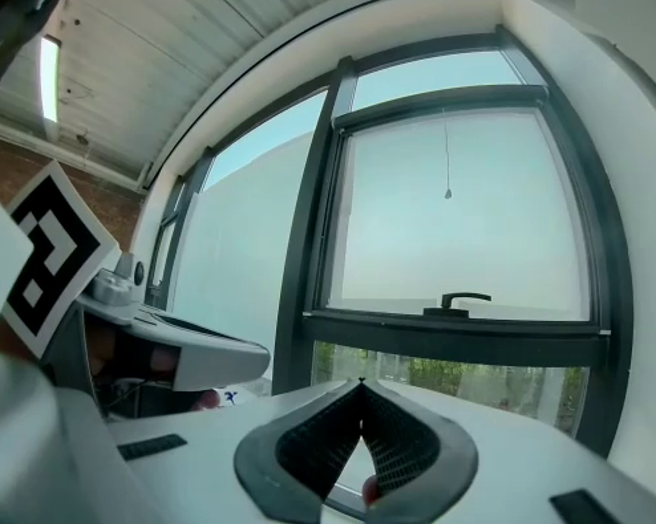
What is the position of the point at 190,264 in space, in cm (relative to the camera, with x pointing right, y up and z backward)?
(-110.1, -0.4, -149.5)

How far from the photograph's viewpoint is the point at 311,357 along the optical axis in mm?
648

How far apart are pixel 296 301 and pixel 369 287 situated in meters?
0.23

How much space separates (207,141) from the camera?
72.58 inches

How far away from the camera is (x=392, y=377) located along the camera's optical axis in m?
0.51

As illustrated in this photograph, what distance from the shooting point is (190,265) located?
4.888 feet

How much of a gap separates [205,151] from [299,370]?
234.4cm

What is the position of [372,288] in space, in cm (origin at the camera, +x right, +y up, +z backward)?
(13.7, -8.2, -60.6)

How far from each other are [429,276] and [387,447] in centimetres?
51.7

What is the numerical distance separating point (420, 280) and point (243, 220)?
100.1 centimetres

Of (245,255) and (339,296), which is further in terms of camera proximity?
(245,255)

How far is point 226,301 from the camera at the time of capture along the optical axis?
1062 millimetres

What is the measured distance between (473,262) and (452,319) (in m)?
0.18

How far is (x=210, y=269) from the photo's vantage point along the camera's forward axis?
4.112ft

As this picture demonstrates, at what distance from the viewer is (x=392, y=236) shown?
61.4cm

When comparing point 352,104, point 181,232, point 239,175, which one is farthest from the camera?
point 181,232

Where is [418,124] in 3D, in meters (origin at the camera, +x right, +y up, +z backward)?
(0.341, 0.565, -0.675)

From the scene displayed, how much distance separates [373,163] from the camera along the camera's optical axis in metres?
0.74

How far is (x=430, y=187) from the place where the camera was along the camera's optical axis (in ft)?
1.92

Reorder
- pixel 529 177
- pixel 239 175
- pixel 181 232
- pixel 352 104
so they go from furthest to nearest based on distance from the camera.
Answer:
pixel 181 232, pixel 239 175, pixel 352 104, pixel 529 177

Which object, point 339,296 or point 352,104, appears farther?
point 352,104

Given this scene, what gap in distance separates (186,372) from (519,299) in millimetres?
626

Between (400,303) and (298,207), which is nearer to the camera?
(400,303)
